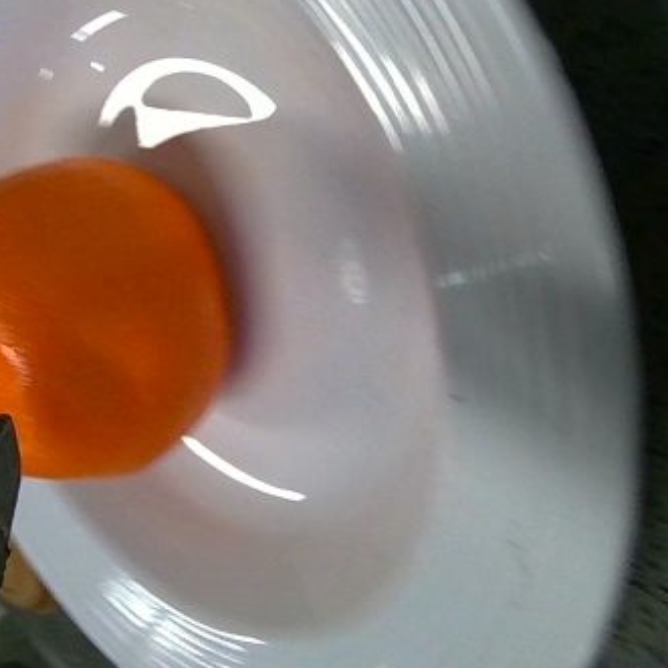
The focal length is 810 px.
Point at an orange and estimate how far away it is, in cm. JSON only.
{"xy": [65, 295], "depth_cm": 15.4}
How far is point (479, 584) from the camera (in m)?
0.122
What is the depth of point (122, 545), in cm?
21.0
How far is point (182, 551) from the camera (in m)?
0.200
